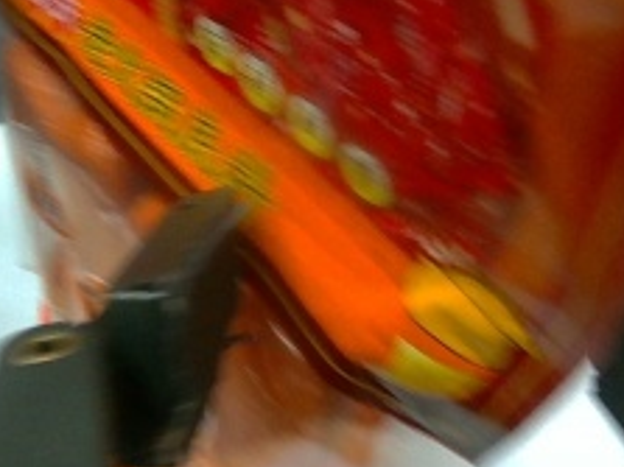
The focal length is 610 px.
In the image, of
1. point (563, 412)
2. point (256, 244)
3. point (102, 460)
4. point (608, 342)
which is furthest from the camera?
point (563, 412)

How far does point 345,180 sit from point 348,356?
0.111 feet

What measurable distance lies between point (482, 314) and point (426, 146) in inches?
1.15

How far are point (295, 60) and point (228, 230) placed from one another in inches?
1.35

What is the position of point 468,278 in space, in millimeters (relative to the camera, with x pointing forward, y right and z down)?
(99, 26, 7)

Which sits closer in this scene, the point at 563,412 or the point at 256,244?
the point at 256,244

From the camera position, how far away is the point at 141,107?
0.130 m

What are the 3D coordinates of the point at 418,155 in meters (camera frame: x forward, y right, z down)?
(0.096, 0.017, -0.012)

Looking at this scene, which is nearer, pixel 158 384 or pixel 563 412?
pixel 158 384

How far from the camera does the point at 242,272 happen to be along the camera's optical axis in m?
0.101

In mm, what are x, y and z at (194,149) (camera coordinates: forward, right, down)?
(125, -24, -17)

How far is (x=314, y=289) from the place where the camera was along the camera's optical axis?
11.6 cm

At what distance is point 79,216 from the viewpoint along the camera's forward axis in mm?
159

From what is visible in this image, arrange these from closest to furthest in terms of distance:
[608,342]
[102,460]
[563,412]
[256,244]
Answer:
[102,460] → [608,342] → [256,244] → [563,412]

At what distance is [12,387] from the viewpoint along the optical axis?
0.210 feet

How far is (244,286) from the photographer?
0.347 ft

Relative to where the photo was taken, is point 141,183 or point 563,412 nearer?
point 141,183

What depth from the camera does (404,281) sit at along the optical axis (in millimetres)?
105

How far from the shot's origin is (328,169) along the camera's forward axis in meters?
0.109

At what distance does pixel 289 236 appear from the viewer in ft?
0.351

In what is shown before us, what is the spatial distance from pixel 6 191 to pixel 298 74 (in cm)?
43.8

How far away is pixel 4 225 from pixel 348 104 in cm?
41.3
